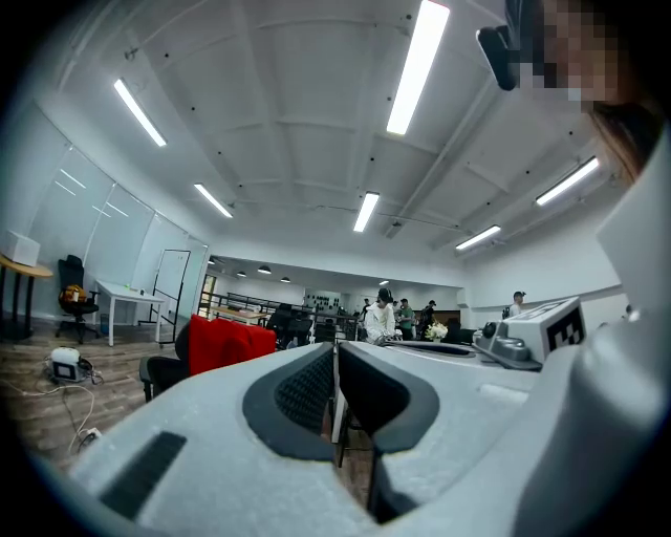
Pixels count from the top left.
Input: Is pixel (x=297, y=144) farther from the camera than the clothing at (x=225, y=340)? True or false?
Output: True
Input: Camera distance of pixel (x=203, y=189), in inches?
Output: Its depth is about 92.9 in.
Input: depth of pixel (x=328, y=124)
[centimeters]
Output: I'd say 203.6 cm.
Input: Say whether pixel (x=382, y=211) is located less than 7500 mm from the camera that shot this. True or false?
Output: True
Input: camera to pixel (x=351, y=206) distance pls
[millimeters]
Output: Roughly 3977 mm from the viewpoint.
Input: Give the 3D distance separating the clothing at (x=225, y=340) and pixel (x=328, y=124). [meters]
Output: It's about 2.996 m.
